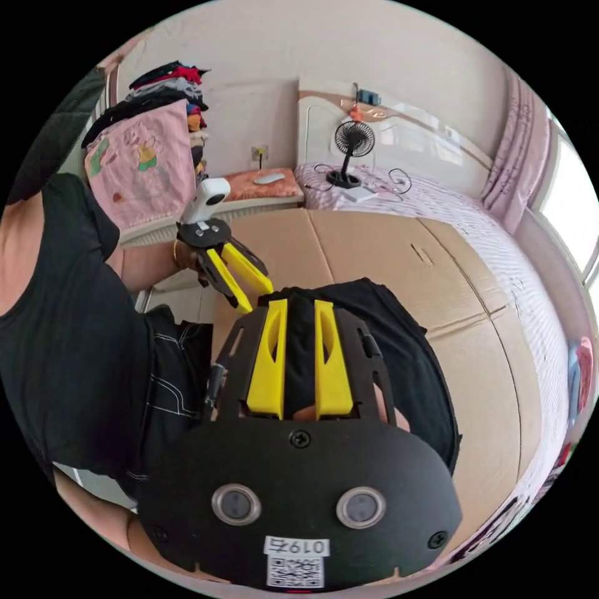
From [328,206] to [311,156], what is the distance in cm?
70.4

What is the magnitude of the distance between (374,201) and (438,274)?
57.0 centimetres

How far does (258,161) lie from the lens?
1.168 m

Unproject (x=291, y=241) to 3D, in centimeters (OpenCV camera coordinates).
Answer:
(-3.9, -21.8, 58.3)

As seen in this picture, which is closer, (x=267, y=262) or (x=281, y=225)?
(x=267, y=262)

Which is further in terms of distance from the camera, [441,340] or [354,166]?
[354,166]

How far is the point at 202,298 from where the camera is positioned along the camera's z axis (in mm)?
1457

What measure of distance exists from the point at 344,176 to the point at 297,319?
106.3 centimetres

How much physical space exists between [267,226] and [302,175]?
0.692 metres

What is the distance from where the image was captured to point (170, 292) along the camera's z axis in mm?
1486

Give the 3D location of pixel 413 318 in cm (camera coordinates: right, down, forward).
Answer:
(32.0, 4.1, 44.1)

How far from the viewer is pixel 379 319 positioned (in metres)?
0.402

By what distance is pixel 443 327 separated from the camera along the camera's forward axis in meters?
0.428

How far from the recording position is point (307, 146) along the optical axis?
3.283 ft

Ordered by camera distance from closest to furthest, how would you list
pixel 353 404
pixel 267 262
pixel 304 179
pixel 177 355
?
pixel 353 404, pixel 177 355, pixel 267 262, pixel 304 179

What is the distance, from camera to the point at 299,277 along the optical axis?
49.1cm

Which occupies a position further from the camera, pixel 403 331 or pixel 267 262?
pixel 267 262

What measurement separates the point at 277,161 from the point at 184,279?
4.376ft

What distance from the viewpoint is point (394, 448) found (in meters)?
0.040

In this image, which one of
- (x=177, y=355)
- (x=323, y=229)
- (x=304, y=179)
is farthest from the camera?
(x=304, y=179)

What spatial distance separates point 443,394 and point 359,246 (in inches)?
20.90

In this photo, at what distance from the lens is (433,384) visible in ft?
1.040

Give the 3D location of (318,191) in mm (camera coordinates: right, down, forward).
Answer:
(91, -633, 870)
